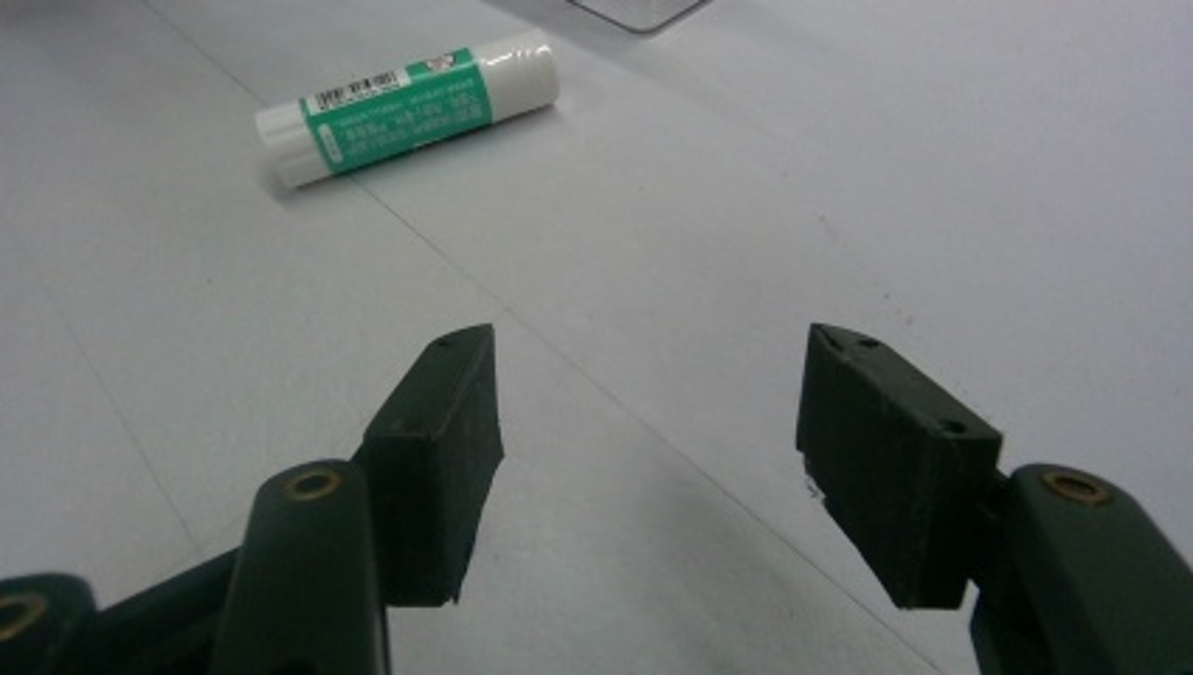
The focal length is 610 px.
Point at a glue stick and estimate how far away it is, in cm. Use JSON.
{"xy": [409, 113], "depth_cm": 19.5}
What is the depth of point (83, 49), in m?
0.264
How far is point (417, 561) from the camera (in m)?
0.073
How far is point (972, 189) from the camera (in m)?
0.188
